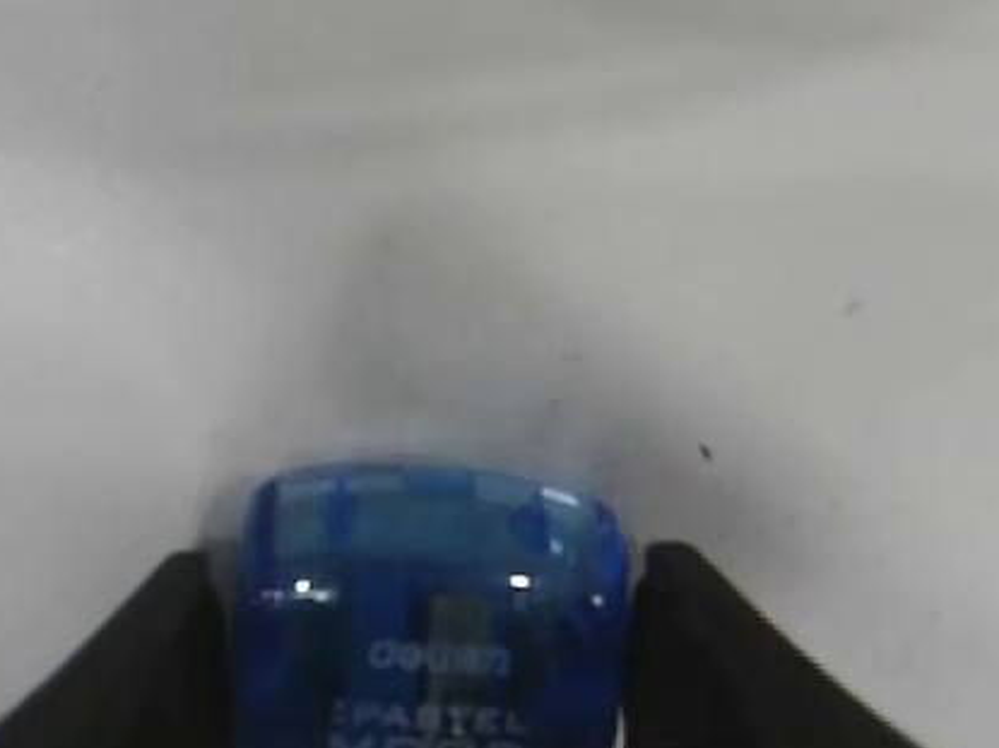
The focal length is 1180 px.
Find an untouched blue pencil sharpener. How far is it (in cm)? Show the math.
Pixel: (432, 626)
Opposite edges: (237, 682), (616, 706)
Size in the image = sqrt((616 - 237)**2 + (706 - 682)**2) = 380 px
Physical size ~ 3.5 cm
Distance from the camera = focal length * physical size / size in the image = 1180 * 3.5 / 380 = 10.9 cm
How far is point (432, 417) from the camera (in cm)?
12.2
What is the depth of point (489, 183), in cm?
12.0
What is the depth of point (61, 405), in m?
0.12
